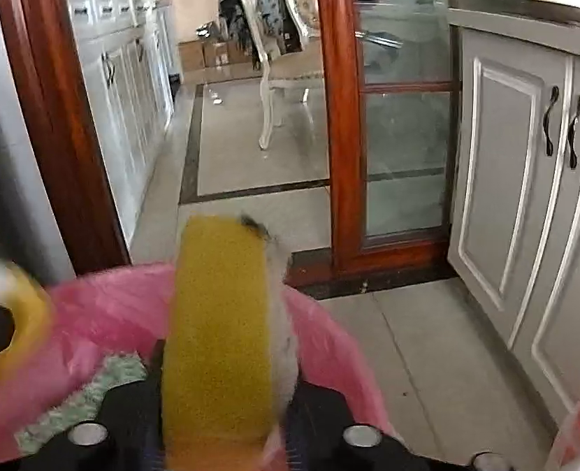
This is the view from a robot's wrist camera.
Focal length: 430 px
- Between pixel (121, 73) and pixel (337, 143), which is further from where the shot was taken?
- pixel (121, 73)
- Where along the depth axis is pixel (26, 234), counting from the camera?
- 97.8cm
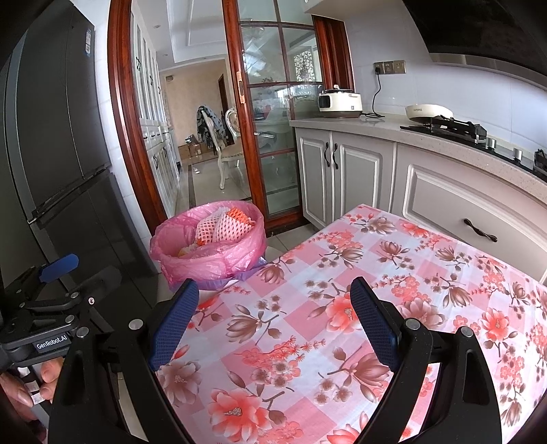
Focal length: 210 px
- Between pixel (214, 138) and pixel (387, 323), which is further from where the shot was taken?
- pixel (214, 138)
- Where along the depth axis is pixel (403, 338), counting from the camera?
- 6.5cm
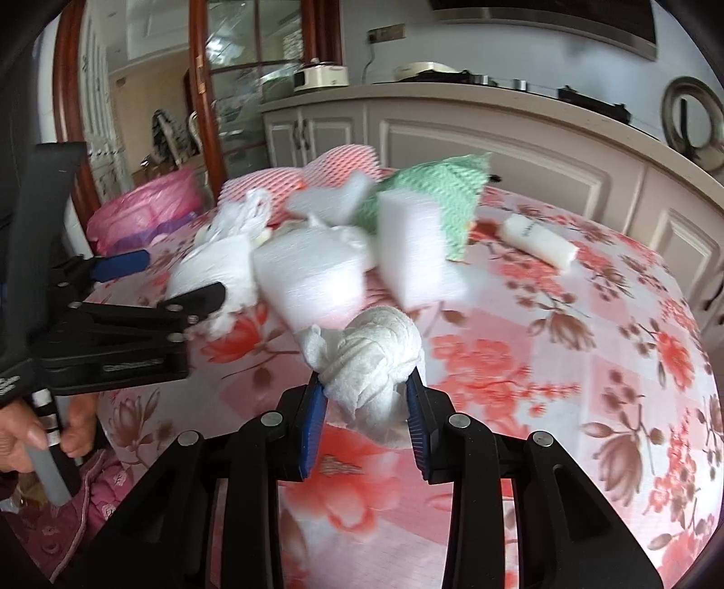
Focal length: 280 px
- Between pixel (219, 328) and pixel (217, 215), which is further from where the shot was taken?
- pixel (217, 215)
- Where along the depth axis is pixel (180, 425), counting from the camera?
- 14.2cm
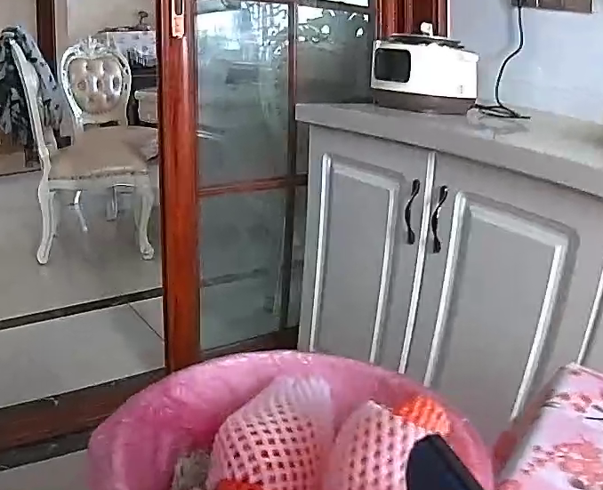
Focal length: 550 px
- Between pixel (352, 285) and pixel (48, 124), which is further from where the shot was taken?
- pixel (48, 124)
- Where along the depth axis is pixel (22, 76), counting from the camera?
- 206.3cm
